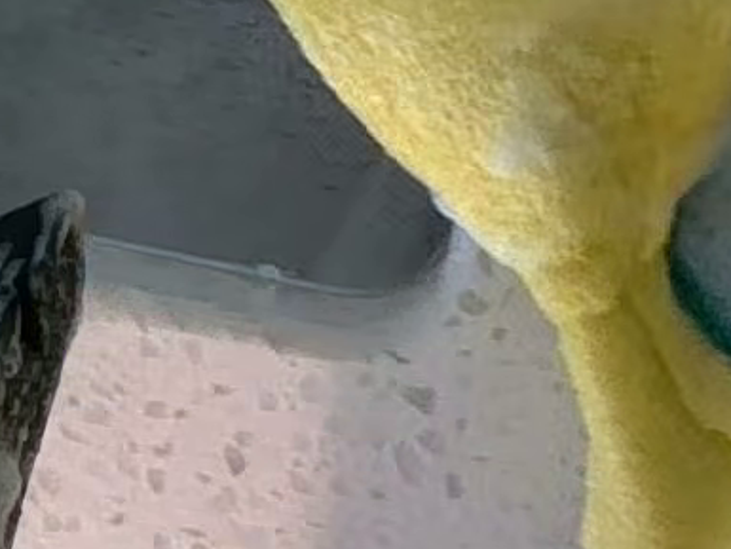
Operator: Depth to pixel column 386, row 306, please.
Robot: 16.6 centimeters.
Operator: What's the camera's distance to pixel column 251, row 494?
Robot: 17.4 centimeters.
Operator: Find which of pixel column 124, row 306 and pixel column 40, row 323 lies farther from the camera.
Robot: Pixel column 124, row 306.
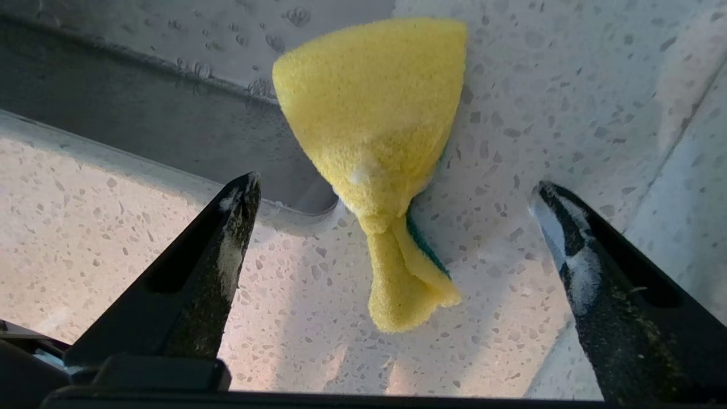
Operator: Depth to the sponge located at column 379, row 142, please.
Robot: 10.9 centimeters.
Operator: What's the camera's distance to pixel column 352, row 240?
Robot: 14.5 centimeters.
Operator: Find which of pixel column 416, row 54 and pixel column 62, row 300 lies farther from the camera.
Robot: Pixel column 62, row 300.
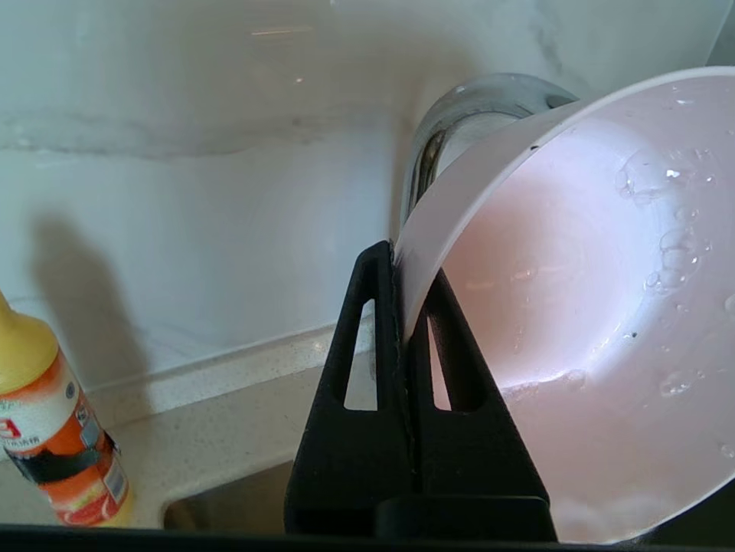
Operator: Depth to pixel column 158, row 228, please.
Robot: 39.8 centimeters.
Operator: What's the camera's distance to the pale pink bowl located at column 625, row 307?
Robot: 18.1 centimeters.
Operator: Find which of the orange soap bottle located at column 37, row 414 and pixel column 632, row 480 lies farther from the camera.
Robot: The orange soap bottle located at column 37, row 414.
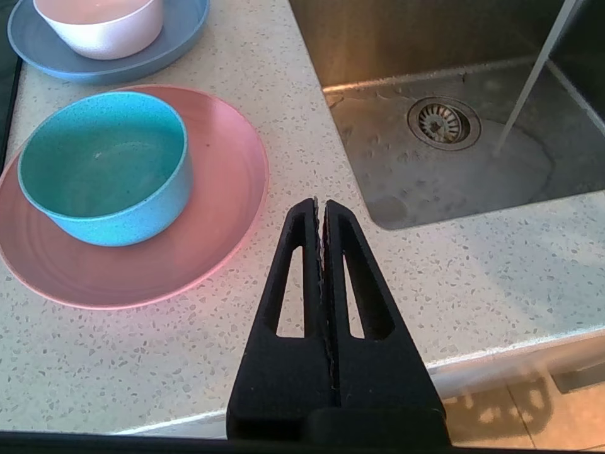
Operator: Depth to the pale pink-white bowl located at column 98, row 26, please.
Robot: 35.4 centimeters.
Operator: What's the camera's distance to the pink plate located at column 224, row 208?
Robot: 31.5 centimeters.
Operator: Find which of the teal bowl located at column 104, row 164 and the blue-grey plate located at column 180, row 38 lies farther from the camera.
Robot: The blue-grey plate.
